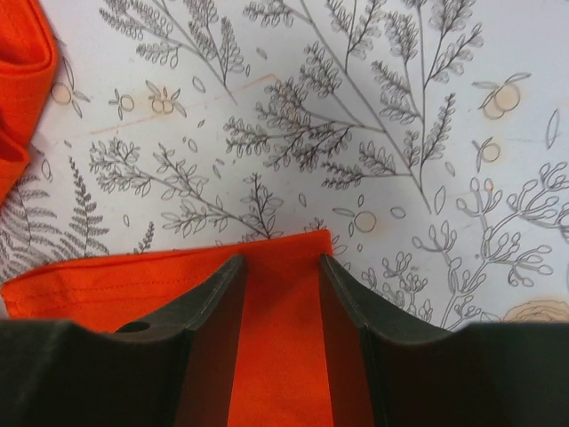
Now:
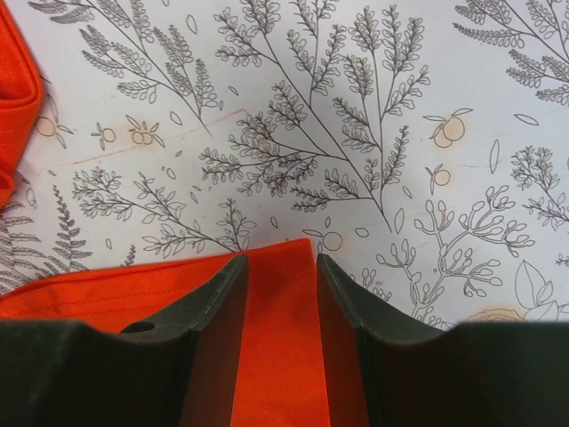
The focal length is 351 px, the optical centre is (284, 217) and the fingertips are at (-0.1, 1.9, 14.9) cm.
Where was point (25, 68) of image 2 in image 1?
[38, 30]
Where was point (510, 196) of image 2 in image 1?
[567, 174]
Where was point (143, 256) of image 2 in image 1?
[162, 234]
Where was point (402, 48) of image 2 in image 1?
[452, 3]
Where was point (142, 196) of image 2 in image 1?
[162, 169]
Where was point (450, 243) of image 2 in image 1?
[496, 226]
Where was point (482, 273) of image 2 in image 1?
[530, 260]
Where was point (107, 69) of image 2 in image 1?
[125, 30]
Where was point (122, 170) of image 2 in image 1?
[140, 141]
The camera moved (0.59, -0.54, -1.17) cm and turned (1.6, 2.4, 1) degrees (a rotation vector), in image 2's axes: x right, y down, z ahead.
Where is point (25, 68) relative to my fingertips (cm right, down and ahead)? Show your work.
In image 1: (38, 30)
Lens distortion: small
Without the rotation = (38, 30) rotated by (-1.6, -2.4, -1) degrees = (16, 41)
Disparity in y = 41 - 68 = -27 px
Pixels from centre = 41 - 217 = -176 px
Depth = (focal length · move down - pixels from centre · move ahead) / disparity = (351 · (-0.54) - (-176) · (-1.17)) / (-27) = (-189.54 - 205.92) / (-27) = -395.46 / (-27) = 14.6 cm
Right of the camera ≈ -10.9 cm
Down from the camera ≈ -6.3 cm
Offset = (right, down, depth) - fingertips = (-10.9, -6.3, 14.6) - (-0.1, 1.9, 14.9) = (-10.8, -8.2, -0.3) cm
Is that point where the fingertips would close? no
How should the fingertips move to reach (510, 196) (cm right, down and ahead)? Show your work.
In image 1: (567, 174)
Lens distortion: small
Without the rotation = (567, 174) rotated by (-1.6, -2.4, -1) degrees = (542, 180)
Disparity in x = 542 - 510 = 32 px
Pixels from centre = 542 - 284 = 258 px
Depth = (focal length · move right - pixels from centre · move ahead) / disparity = (351 · 0.59 - 258 · (-1.17)) / 32 = (207.09 - (-301.86)) / 32 = 508.95 / 32 = 15.9 cm
Right of the camera ≈ 10.4 cm
Down from the camera ≈ -1.0 cm
Offset = (right, down, depth) - fingertips = (10.4, -1.0, 15.9) - (-0.1, 1.9, 14.9) = (10.5, -2.9, 1.0) cm
Is that point where the fingertips would close? no
